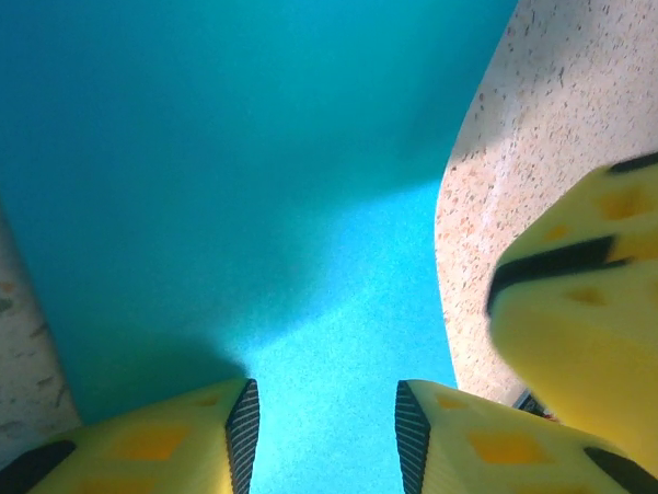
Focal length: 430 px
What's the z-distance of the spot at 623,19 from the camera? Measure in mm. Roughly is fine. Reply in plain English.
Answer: Roughly 174 millimeters.
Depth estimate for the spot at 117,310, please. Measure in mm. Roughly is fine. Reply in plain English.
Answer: Estimated at 63 millimeters.
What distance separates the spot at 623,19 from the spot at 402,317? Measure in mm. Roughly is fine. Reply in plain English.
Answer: Straight line: 157 millimeters.
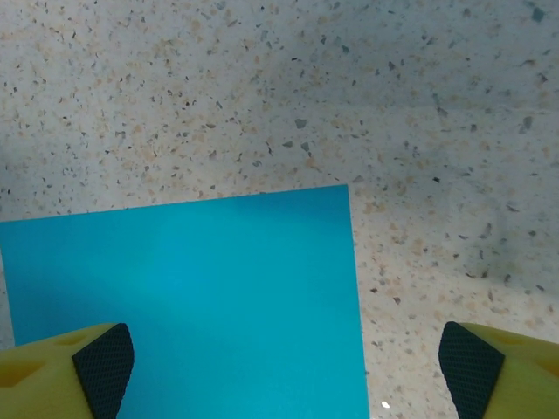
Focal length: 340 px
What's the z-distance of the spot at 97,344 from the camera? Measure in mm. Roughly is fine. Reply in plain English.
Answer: Roughly 77 millimeters.
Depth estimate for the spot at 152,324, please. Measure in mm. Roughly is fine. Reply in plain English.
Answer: Estimated at 157 millimeters.
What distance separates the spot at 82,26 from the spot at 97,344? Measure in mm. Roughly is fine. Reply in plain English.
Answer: Straight line: 148 millimeters.
